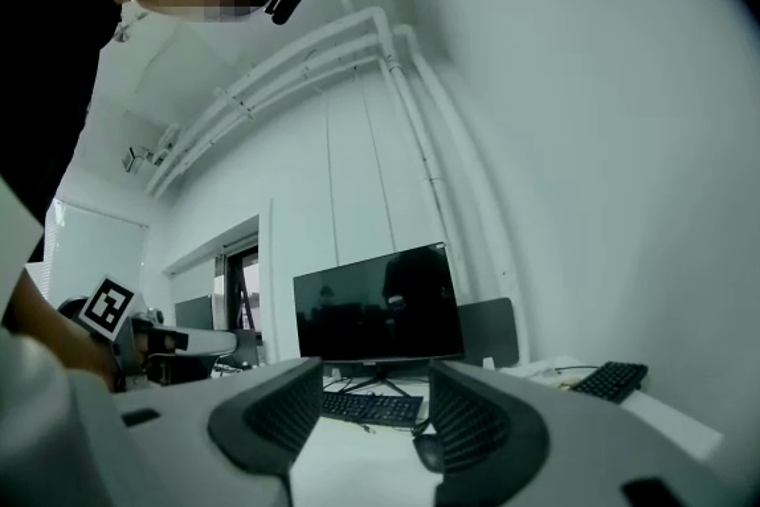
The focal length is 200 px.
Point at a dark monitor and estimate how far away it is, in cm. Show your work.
Location: (387, 309)
Edge pixels: (368, 260), (383, 361)
Size in the image = sqrt((383 - 368)^2 + (361 - 260)^2) = 102 px
True size: about 35.0 cm
Depth = focal length * true size / size in the image = 200 * 35.0 / 102 = 68.6 cm
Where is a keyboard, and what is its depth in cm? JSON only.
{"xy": [380, 411], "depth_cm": 46.3}
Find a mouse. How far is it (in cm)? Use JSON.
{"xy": [428, 446], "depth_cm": 30.1}
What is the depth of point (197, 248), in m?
1.48
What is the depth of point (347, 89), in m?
1.20
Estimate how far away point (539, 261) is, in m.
0.69
